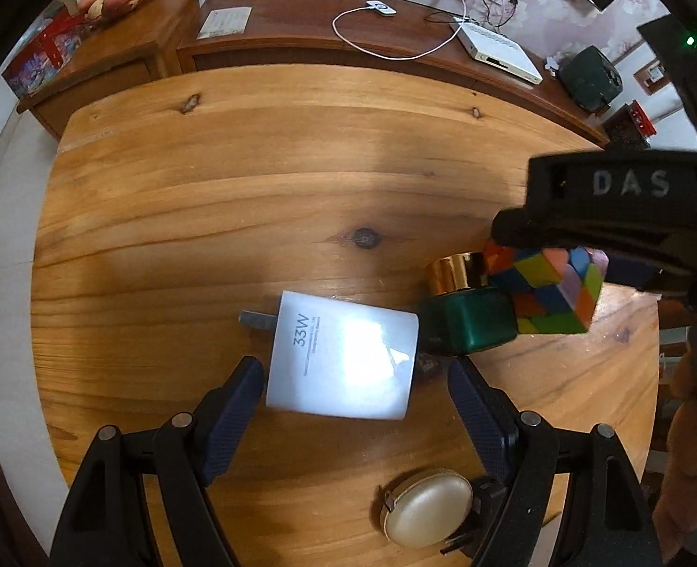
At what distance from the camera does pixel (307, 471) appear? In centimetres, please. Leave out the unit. 12
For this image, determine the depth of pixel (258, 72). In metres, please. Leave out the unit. 0.14
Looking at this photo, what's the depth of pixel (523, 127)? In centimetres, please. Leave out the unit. 19
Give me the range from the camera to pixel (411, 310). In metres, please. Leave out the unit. 0.14
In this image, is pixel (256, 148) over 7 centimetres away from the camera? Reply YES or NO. YES
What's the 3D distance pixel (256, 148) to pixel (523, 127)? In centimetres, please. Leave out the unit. 22
